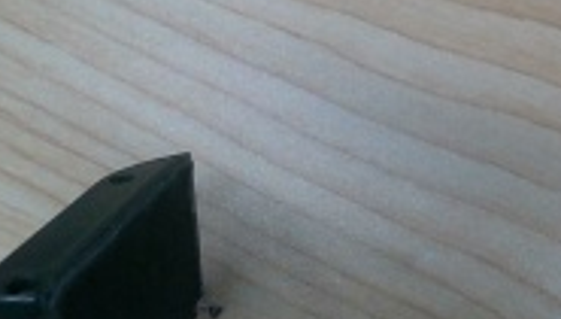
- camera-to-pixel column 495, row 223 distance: 0.103 m
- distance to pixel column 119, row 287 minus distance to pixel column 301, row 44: -0.051 m
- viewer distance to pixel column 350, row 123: 0.116 m
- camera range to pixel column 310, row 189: 0.111 m
